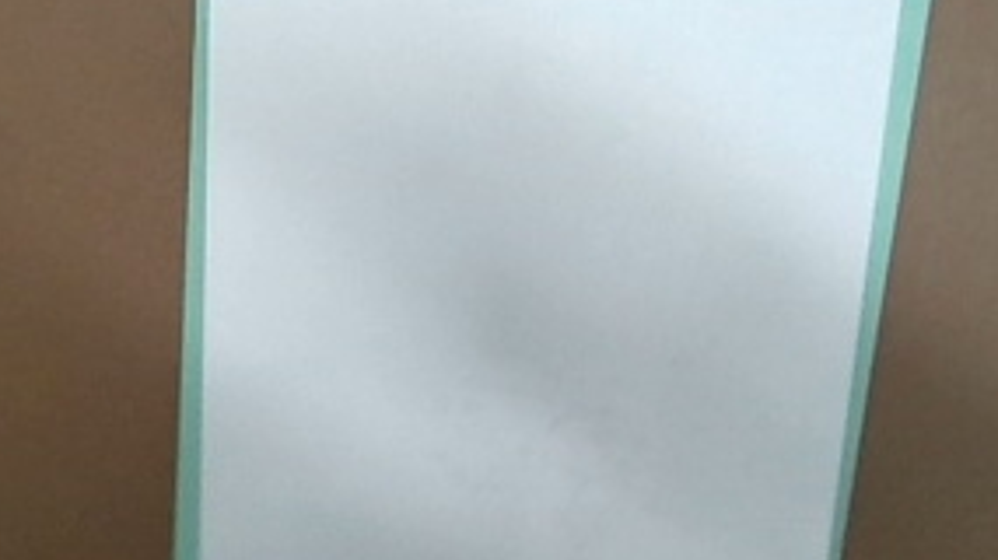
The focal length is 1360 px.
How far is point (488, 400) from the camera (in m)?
0.443
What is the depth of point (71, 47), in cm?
45.5
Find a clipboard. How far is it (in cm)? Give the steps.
Position in the image: (551, 138)
Opposite edges: (186, 339), (868, 367)
Size in the image = √((868 − 186)² + (367 − 339)²) = 683 px
True size ≈ 22.1 cm
Depth = focal length × true size ÷ size in the image = 1360 × 22.1 ÷ 683 = 44.0 cm
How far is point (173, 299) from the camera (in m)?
0.466
